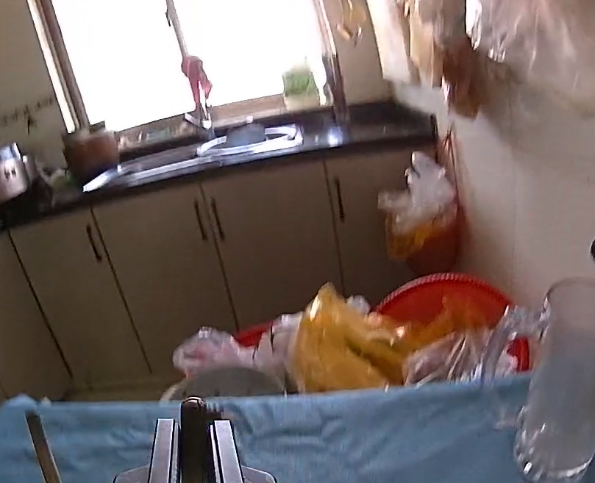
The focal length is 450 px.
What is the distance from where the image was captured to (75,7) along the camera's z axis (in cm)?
166.3

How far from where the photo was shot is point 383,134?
1.299 m

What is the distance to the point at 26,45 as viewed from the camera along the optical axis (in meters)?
1.604

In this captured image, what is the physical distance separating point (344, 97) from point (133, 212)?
902 mm

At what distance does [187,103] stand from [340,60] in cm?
67.8

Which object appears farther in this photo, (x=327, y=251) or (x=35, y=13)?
(x=35, y=13)

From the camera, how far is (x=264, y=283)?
143.1cm

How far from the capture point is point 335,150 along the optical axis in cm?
127.2

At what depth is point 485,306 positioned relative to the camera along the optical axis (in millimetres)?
758

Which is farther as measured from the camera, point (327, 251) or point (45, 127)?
point (45, 127)

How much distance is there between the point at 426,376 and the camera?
0.704 m

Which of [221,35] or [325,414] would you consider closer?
[325,414]

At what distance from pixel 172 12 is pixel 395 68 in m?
0.942

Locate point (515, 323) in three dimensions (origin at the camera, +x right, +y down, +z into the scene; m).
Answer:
(0.166, 0.052, 0.308)

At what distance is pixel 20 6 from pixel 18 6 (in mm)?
13

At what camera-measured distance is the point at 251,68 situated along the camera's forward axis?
179.0 cm

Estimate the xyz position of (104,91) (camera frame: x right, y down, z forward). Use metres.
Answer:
(-0.817, -0.702, 1.817)
